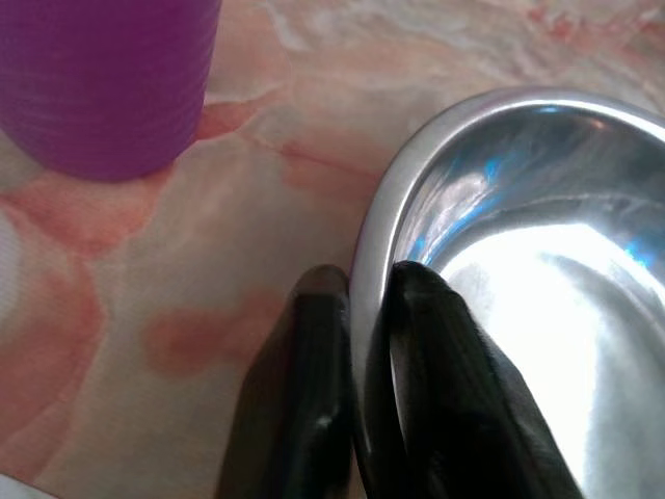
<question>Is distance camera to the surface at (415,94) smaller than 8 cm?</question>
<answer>No.</answer>
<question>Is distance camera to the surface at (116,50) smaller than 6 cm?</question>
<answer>No.</answer>
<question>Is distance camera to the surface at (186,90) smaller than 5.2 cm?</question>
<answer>No.</answer>
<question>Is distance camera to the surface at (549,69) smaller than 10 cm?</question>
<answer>No.</answer>
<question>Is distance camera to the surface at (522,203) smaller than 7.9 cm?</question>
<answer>No.</answer>
